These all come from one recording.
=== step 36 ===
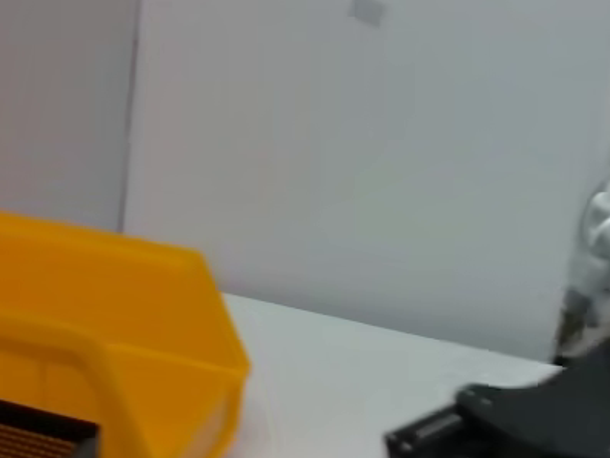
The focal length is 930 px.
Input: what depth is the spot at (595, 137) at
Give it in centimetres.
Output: roughly 77.1 cm
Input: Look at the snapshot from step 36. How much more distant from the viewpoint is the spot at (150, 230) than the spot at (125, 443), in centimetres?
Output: roughly 44.8 cm
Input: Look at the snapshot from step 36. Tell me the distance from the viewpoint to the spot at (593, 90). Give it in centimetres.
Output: roughly 76.1 cm
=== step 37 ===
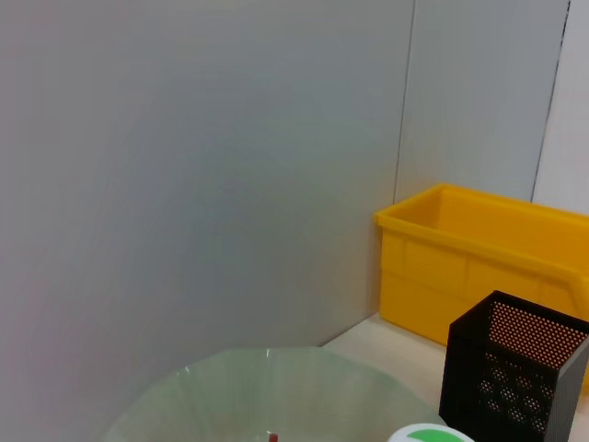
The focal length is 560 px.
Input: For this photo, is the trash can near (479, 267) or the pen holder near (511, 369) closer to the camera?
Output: the pen holder
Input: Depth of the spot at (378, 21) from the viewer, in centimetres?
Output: roughly 46.5 cm
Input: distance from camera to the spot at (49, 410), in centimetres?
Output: roughly 34.0 cm
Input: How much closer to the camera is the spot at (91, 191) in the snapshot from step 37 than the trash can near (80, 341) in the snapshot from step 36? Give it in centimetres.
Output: 6.2 cm
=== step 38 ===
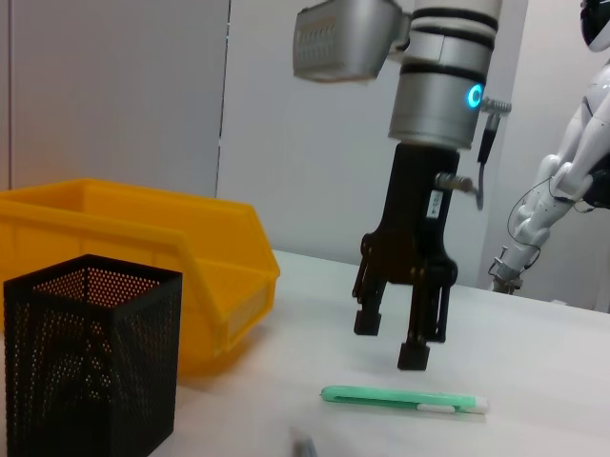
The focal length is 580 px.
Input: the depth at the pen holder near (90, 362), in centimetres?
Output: roughly 30.8 cm
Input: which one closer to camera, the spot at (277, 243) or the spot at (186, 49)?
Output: the spot at (186, 49)
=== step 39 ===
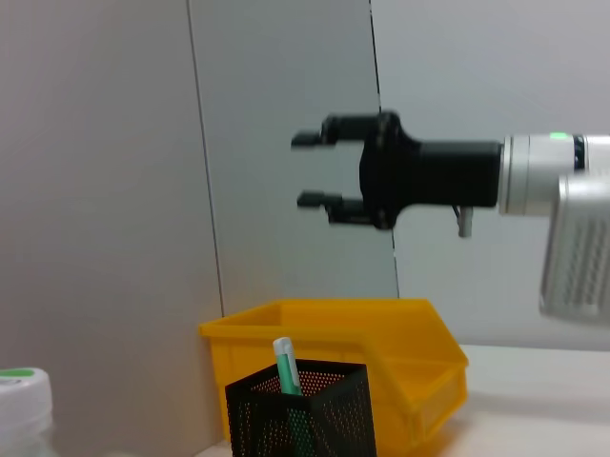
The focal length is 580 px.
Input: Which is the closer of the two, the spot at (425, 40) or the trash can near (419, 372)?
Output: the trash can near (419, 372)
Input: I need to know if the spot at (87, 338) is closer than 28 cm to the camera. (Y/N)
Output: N
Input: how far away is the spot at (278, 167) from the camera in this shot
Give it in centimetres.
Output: roughly 68.9 cm
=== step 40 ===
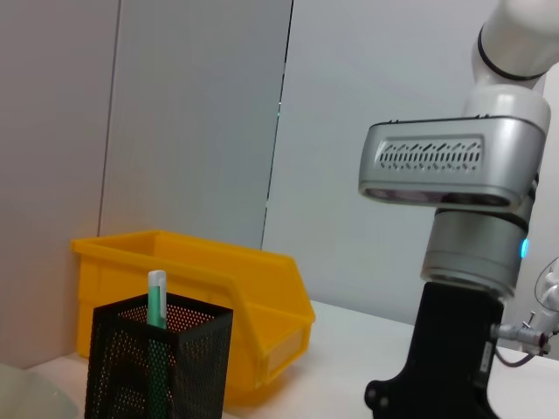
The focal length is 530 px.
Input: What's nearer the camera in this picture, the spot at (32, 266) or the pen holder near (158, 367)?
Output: the pen holder near (158, 367)
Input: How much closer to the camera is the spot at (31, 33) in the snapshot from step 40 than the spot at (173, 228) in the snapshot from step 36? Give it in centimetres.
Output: 38.8 cm
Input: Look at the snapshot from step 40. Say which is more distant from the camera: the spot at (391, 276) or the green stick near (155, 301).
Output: the spot at (391, 276)
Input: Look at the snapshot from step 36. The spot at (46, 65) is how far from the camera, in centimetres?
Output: roughly 67.3 cm
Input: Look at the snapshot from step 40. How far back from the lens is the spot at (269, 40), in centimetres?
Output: roughly 82.9 cm
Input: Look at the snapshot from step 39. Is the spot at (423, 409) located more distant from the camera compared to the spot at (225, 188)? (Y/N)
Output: N
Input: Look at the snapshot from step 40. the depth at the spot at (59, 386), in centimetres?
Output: roughly 47.8 cm
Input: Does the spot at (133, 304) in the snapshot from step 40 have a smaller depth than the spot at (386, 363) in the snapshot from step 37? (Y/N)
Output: Y
